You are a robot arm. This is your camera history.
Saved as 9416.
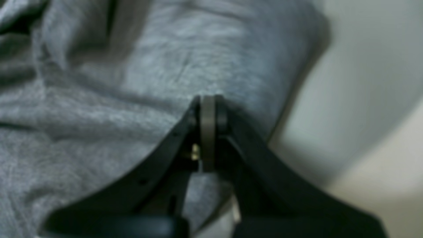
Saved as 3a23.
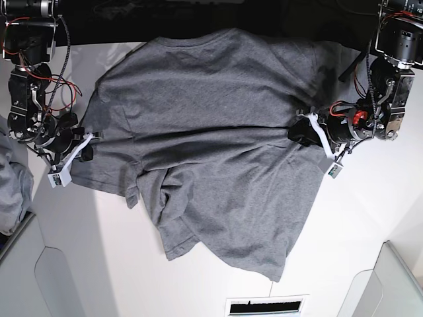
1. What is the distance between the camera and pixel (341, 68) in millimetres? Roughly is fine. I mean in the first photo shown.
~110 mm.
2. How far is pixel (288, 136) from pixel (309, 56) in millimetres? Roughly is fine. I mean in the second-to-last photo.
~51 mm.
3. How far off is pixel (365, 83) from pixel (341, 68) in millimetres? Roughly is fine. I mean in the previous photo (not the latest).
~16 mm.
